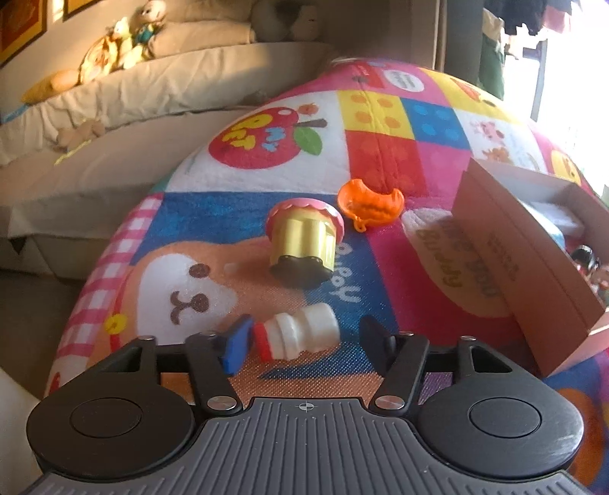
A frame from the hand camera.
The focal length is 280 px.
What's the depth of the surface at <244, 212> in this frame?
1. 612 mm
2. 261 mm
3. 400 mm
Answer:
2. 261 mm
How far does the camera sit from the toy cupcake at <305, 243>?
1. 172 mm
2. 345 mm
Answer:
1. 172 mm
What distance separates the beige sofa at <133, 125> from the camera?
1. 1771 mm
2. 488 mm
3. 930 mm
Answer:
3. 930 mm
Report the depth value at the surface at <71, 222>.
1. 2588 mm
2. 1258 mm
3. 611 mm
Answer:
3. 611 mm
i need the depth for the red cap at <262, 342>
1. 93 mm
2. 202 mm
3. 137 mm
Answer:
3. 137 mm
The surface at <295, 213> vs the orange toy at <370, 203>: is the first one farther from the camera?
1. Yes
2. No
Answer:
2. No
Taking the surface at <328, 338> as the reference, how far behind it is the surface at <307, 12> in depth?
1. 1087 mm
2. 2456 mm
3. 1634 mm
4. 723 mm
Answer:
4. 723 mm
